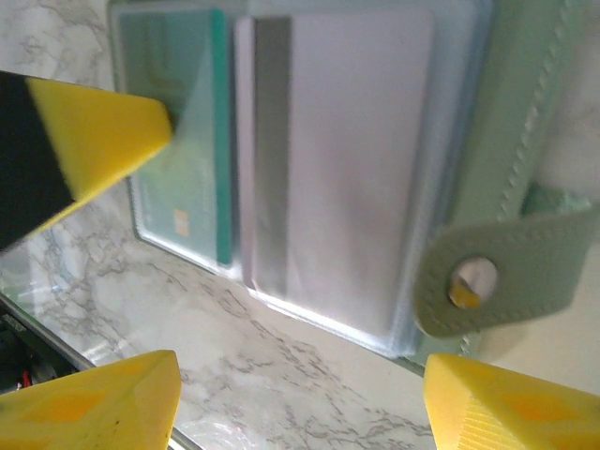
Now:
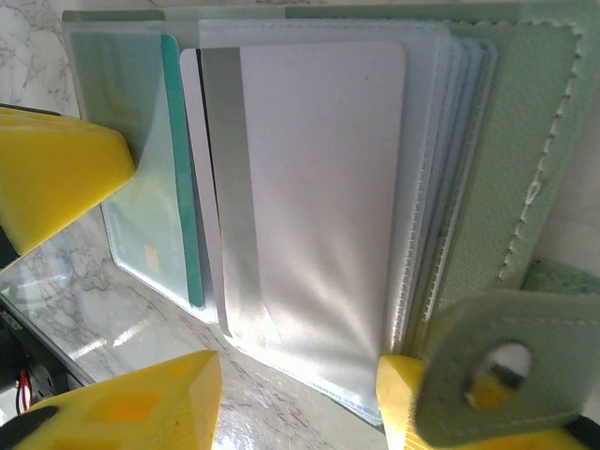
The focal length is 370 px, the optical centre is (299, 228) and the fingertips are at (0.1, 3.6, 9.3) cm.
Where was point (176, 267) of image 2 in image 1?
[206, 228]
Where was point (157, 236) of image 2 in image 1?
[189, 200]
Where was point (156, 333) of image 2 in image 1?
[173, 306]
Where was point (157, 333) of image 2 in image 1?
[174, 306]
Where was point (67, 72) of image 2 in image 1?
[99, 60]
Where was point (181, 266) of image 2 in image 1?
[211, 224]
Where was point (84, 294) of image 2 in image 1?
[99, 280]
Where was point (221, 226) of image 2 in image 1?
[256, 178]
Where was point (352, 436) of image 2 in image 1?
[371, 374]
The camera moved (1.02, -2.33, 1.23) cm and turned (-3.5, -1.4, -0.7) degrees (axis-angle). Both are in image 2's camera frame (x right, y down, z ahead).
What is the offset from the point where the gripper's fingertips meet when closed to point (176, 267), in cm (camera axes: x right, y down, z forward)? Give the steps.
Same point in image 1: (206, 228)
Lens distortion: small
Corrected for the turn = (206, 228) rotated by (3.5, 1.4, 0.7) degrees = (216, 204)
Disparity in y = 204 - 267 = -63 px
Pixels from centre = 204 - 228 = -24 px
Depth = (focal length * move down - pixels from centre * move ahead) / disparity = (370 * (-2.33) - (-24) * 1.23) / (-63) = (-862.1 - (-29.52)) / (-63) = -832.58 / (-63) = 13.2 cm
Right of the camera = (x - centre x) * depth / focal length = (176 - 299) * 13.2 / 370 = -4.4 cm
Down from the camera = (y - centre y) * depth / focal length = (267 - 228) * 13.2 / 370 = 1.4 cm
Offset = (right, down, depth) - fingertips = (-4.4, 1.4, 13.2) - (0.1, 3.6, 9.3) = (-4.5, -2.2, 3.9) cm
Between the fingers? no
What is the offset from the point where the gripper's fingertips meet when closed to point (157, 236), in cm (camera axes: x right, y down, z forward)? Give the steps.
Same point in image 1: (189, 200)
Lens distortion: small
Corrected for the turn = (189, 200) rotated by (3.5, 1.4, 0.7) degrees = (199, 176)
Disparity in y = 176 - 236 = -60 px
Pixels from centre = 176 - 228 = -52 px
Depth = (focal length * move down - pixels from centre * move ahead) / disparity = (370 * (-2.33) - (-52) * 1.23) / (-60) = (-862.1 - (-63.96)) / (-60) = -798.14 / (-60) = 13.3 cm
Right of the camera = (x - centre x) * depth / focal length = (157 - 299) * 13.3 / 370 = -5.1 cm
Down from the camera = (y - centre y) * depth / focal length = (236 - 228) * 13.3 / 370 = 0.3 cm
Offset = (right, down, depth) - fingertips = (-5.1, 0.3, 13.3) - (0.1, 3.6, 9.3) = (-5.2, -3.3, 4.0) cm
Between the fingers? no
